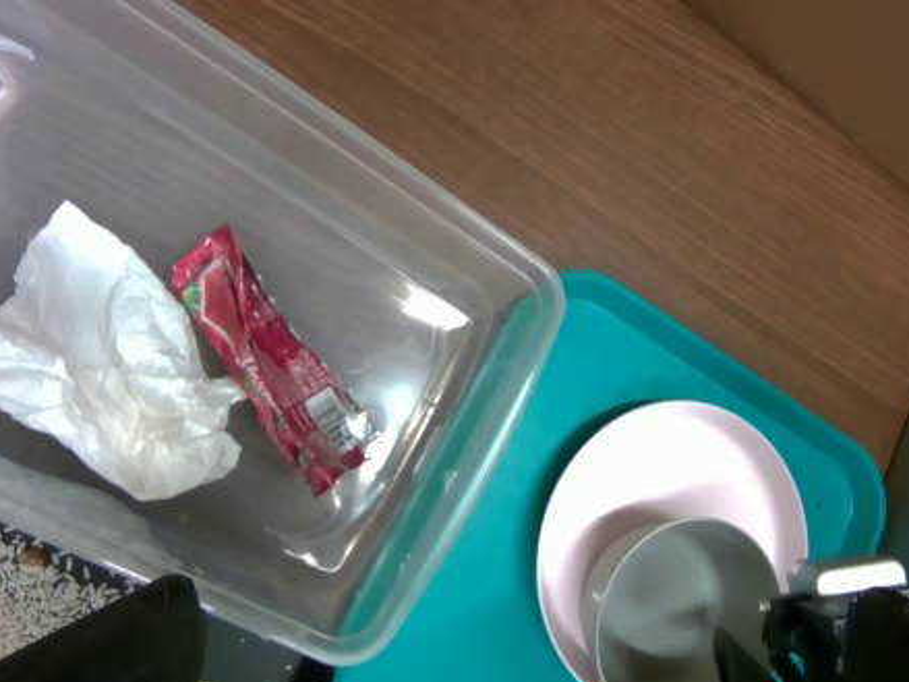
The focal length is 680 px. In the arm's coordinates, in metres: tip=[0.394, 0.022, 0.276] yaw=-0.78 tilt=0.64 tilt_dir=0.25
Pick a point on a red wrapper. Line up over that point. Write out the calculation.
Red wrapper: pixel (321, 432)
Spot straight below the gripper: (337, 479)
Gap right in the picture ≈ -0.011 m
Gap up in the picture ≈ 0.024 m
Picture right, in the arm's axes = (cos(yaw), sin(yaw)) = (cos(-0.78), sin(-0.78)) = (0.711, -0.703)
Picture up, in the arm's axes = (-sin(yaw), cos(yaw)) = (0.703, 0.711)
Move = gap right × picture right + gap up × picture up = -0.011 × (0.711, -0.703) + 0.024 × (0.703, 0.711) = (0.009, 0.025) m
Target = tip + move = (0.394, 0.022) + (0.009, 0.025) = (0.403, 0.047) m
Length of the move = √(0.009² + 0.025²) = 0.027 m
Lined up before the move (within 0.02 m)? 0.027 ≥ 0.02, so no
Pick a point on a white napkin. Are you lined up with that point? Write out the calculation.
White napkin: pixel (81, 361)
Spot straight below the gripper: (337, 479)
Gap right in the picture ≈ -0.111 m
Gap up in the picture ≈ 0.054 m
Picture right, in the arm's axes = (cos(yaw), sin(yaw)) = (cos(-0.78), sin(-0.78)) = (0.711, -0.703)
Picture up, in the arm's axes = (-sin(yaw), cos(yaw)) = (0.703, 0.711)
Move = gap right × picture right + gap up × picture up = -0.111 × (0.711, -0.703) + 0.054 × (0.703, 0.711) = (-0.041, 0.116) m
Target = tip + move = (0.394, 0.022) + (-0.041, 0.116) = (0.353, 0.138) m
Length of the move = √((-0.041)² + 0.116²) = 0.123 m
Lined up (within 0.02 m)? 0.123 ≥ 0.02, so no
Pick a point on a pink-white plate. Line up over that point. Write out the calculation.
Pink-white plate: pixel (676, 465)
Spot straight below the gripper: (337, 479)
Gap right in the picture ≈ 0.204 m
Gap up in the picture ≈ 0.006 m
Picture right, in the arm's axes = (cos(yaw), sin(yaw)) = (cos(-0.78), sin(-0.78)) = (0.711, -0.703)
Picture up, in the arm's axes = (-sin(yaw), cos(yaw)) = (0.703, 0.711)
Move = gap right × picture right + gap up × picture up = 0.204 × (0.711, -0.703) + 0.006 × (0.703, 0.711) = (0.149, -0.139) m
Target = tip + move = (0.394, 0.022) + (0.149, -0.139) = (0.543, -0.117) m
Length of the move = √(0.149² + (-0.139)²) = 0.204 m
Lined up before the move (within 0.02 m)? 0.204 ≥ 0.02, so no
